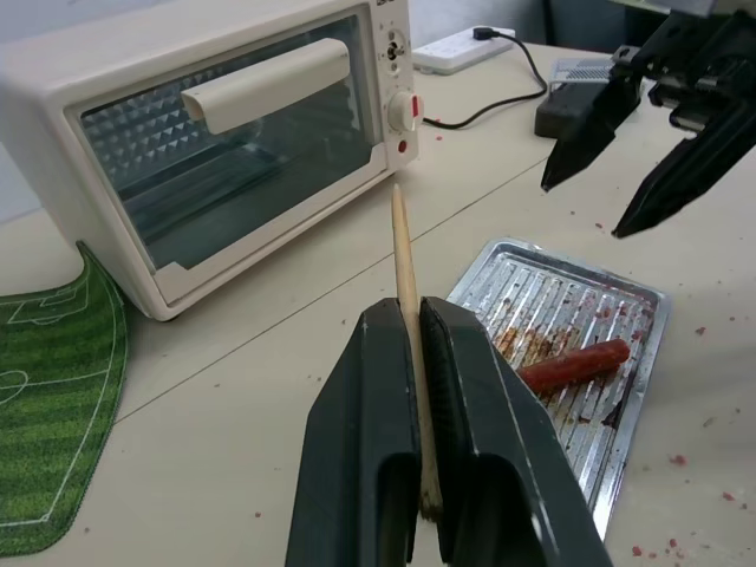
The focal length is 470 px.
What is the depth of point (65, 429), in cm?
29.0
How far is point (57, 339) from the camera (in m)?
0.357
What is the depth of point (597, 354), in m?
0.282
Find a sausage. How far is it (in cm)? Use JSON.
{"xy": [573, 366], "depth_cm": 27.7}
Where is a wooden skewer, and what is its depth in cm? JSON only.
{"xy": [431, 504], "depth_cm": 6.5}
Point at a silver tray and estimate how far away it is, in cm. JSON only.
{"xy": [541, 304], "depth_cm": 34.0}
